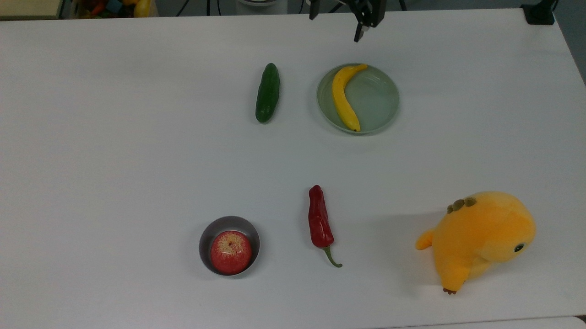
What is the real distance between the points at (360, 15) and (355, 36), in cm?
4.3
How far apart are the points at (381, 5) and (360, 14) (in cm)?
3.7
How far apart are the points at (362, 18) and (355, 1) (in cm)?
3.0
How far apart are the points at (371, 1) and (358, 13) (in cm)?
3.4
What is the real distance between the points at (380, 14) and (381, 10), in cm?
1.4
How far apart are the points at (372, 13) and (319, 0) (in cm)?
11.4
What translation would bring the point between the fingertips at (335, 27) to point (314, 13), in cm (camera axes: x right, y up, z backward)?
-3.6, 2.4, -0.2
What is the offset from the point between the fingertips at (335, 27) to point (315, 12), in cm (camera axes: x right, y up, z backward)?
-3.5, 2.6, 0.0
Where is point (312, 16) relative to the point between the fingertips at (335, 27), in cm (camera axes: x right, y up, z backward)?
-4.0, 1.9, -0.1
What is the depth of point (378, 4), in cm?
62.1
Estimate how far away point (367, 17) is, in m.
0.659
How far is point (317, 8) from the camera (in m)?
0.719
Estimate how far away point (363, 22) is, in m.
0.660
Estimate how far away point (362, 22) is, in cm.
66.1
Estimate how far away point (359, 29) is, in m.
0.676
